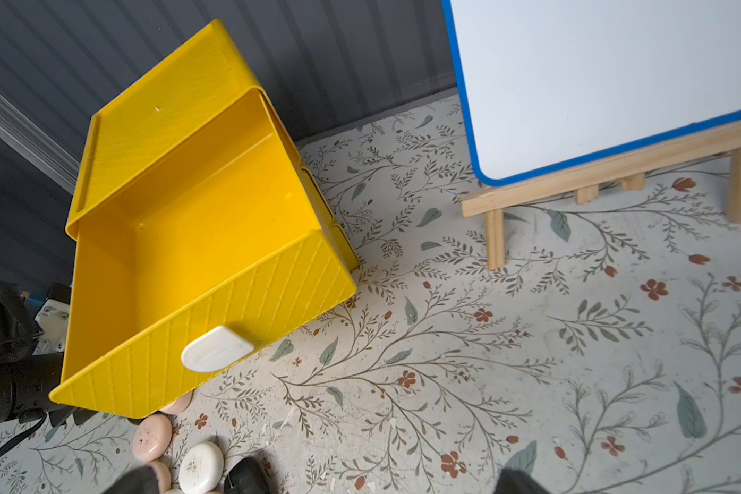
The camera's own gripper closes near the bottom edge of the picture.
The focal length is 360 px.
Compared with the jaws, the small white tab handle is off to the left.
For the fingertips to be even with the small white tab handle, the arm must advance 0.112 metres.
